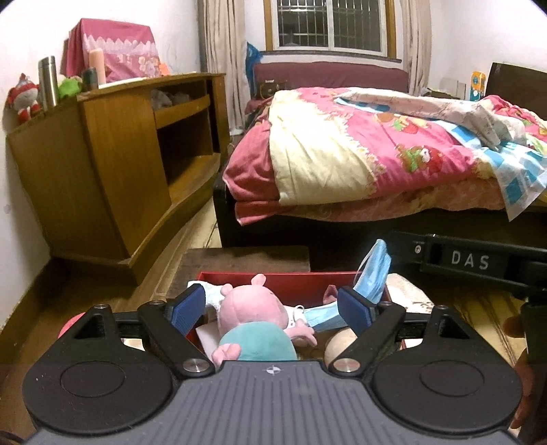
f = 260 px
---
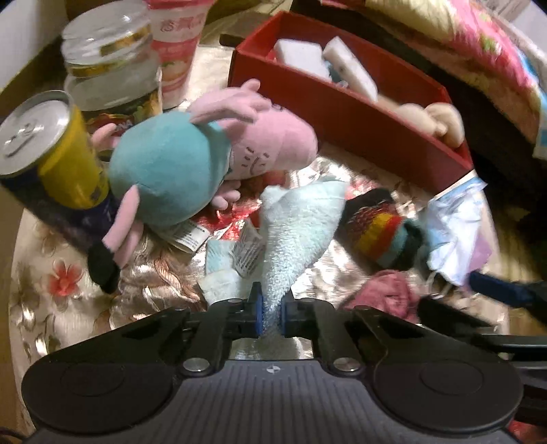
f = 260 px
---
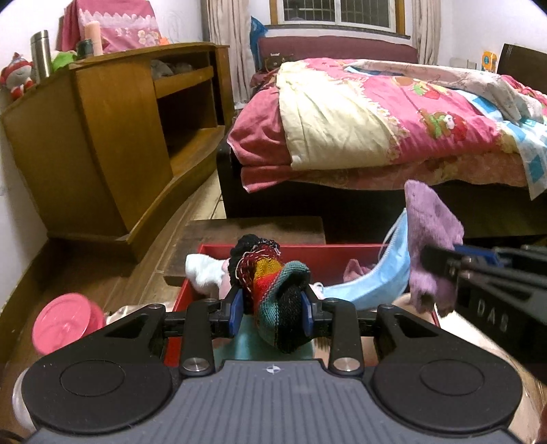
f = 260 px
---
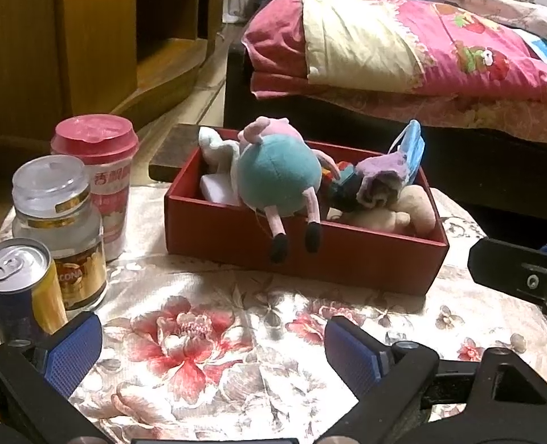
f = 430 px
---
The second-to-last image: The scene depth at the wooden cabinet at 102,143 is 51.2 cm.
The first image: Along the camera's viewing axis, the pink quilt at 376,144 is 46.1 cm out.
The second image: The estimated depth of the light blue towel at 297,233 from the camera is 14.9 cm.
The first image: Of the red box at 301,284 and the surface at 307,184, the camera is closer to the red box at 301,284.
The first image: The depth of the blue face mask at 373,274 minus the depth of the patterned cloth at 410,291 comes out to -7.3 cm.
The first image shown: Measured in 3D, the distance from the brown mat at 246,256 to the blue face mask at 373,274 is 27.3 cm.
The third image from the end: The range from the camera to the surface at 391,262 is 19.8 cm.
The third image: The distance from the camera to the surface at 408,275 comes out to 25.8 cm.
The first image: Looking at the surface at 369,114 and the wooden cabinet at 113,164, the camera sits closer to the surface at 369,114.
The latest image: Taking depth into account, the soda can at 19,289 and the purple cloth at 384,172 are 34.6 cm apart.
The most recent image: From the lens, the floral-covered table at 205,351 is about 34.0 cm away.
